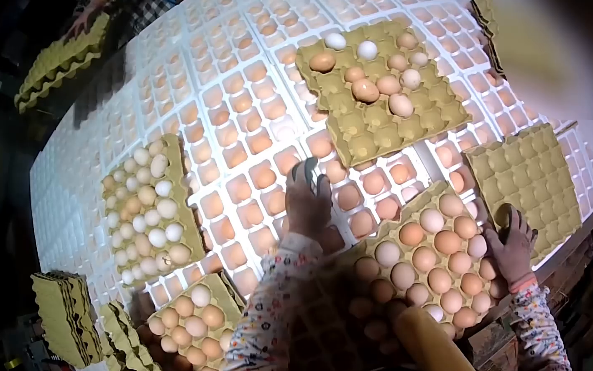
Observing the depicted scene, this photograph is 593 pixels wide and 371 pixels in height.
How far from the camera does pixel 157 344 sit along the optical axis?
0.406m

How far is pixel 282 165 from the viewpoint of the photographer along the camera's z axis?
0.518 meters

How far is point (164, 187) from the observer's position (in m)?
0.493

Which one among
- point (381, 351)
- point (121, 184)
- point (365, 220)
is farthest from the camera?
point (121, 184)

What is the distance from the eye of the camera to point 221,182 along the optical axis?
0.518 metres

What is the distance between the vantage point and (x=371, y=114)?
469 millimetres

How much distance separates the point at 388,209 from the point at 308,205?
0.190 metres

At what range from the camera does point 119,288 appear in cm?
53.4

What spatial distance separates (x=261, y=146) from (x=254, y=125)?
0.051 m

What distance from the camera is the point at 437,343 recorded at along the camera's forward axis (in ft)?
0.681

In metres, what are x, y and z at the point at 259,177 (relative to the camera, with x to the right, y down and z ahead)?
(-0.075, -0.016, 0.522)

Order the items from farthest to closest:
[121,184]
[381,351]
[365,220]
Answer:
[121,184]
[365,220]
[381,351]

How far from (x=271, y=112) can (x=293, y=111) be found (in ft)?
0.175

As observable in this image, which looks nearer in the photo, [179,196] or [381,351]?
[381,351]

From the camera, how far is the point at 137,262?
1.605 feet

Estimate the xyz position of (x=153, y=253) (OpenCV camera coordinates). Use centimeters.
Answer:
(-31.4, 13.5, 47.9)

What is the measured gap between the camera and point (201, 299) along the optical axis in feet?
1.331

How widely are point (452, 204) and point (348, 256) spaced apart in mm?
211

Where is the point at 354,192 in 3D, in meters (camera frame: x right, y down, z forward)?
(0.115, 0.014, 0.504)

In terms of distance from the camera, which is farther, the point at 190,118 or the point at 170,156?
the point at 190,118

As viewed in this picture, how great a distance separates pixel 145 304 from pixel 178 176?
0.327m

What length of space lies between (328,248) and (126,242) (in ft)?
1.529
